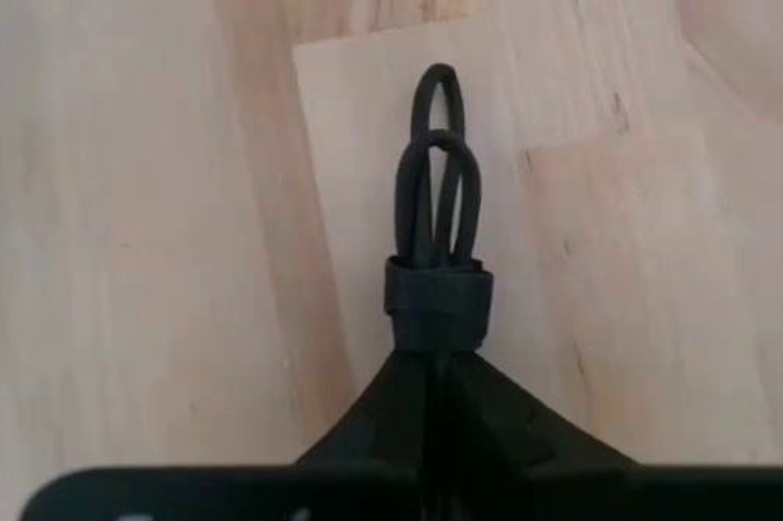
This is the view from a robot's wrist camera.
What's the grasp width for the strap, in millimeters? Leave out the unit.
18
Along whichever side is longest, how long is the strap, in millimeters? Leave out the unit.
64
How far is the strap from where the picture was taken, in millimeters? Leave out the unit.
99
